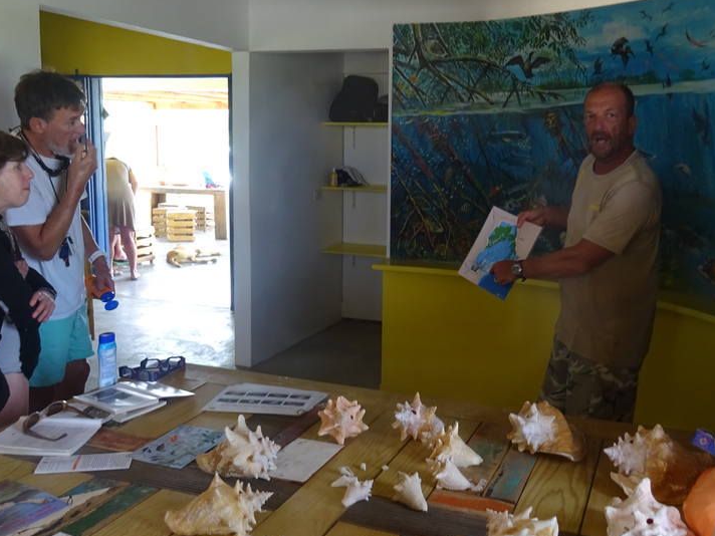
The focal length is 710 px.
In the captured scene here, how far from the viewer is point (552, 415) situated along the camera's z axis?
1.81 meters

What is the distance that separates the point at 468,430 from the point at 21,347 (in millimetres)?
1474

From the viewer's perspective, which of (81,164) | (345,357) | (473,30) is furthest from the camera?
(345,357)

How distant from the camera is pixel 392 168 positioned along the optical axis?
457 centimetres

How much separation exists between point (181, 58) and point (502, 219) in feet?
13.2

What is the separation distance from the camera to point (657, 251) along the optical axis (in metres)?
2.68

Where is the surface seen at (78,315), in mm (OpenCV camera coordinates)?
(-1069, 182, 2827)

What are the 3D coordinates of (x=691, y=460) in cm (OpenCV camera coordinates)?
(77, 44, 161)

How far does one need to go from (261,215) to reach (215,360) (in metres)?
1.20

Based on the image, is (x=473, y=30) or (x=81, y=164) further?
(x=473, y=30)

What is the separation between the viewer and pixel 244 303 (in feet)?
17.9

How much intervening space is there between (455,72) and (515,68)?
1.33ft

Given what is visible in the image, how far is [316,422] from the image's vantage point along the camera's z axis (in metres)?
2.08

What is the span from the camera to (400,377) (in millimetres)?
4406

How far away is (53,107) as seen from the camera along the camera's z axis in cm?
261

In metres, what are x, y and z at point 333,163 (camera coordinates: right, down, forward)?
(-0.21, -0.94, 6.37)

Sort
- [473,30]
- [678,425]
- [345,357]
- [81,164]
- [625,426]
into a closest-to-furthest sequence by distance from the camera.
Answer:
1. [625,426]
2. [81,164]
3. [678,425]
4. [473,30]
5. [345,357]

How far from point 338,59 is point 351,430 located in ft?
15.8

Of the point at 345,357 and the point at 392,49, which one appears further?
the point at 345,357

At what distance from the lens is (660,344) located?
11.1 ft

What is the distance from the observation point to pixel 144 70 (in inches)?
251

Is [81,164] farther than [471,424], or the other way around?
[81,164]

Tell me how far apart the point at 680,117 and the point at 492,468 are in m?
2.28
